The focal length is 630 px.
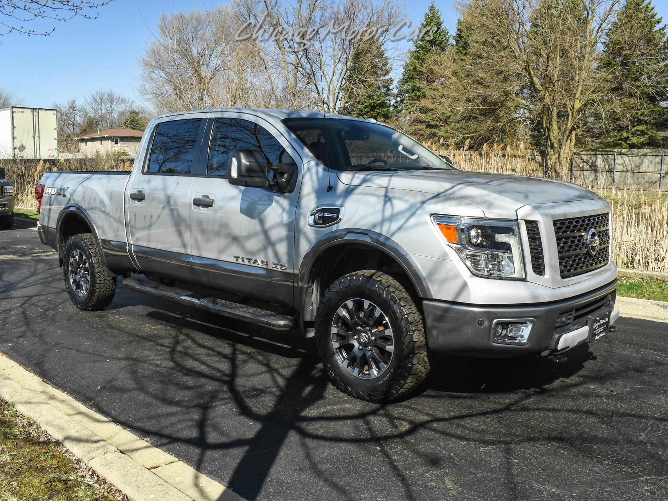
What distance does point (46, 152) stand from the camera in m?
28.9

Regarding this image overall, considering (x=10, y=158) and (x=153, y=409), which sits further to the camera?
(x=10, y=158)

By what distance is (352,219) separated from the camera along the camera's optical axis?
4.35 meters

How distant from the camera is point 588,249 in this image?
14.4ft

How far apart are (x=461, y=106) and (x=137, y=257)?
2126 centimetres

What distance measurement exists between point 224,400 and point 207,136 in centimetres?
244

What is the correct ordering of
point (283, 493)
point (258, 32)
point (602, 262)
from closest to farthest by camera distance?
point (283, 493)
point (602, 262)
point (258, 32)

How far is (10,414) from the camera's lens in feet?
13.4

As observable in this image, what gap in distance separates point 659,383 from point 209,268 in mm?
3706

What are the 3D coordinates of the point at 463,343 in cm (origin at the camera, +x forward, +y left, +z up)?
(392, -81, -58)

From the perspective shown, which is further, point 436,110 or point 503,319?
point 436,110

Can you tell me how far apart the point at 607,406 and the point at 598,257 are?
106cm

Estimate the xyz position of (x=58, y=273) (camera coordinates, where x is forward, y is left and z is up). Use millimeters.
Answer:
(9363, 4104, -341)

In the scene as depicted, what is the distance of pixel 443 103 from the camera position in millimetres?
26690

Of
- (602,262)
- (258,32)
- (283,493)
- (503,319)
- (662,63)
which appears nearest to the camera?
(283,493)

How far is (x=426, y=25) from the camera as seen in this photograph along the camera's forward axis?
49916 millimetres

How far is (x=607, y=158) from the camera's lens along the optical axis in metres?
30.7

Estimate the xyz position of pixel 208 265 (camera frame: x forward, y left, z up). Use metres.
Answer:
(5.41, 1.08, -0.13)

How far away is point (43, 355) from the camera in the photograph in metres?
5.45

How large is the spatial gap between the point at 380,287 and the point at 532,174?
1050 cm

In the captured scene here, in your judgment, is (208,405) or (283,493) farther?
(208,405)

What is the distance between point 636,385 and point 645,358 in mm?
784

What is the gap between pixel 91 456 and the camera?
3.43 meters
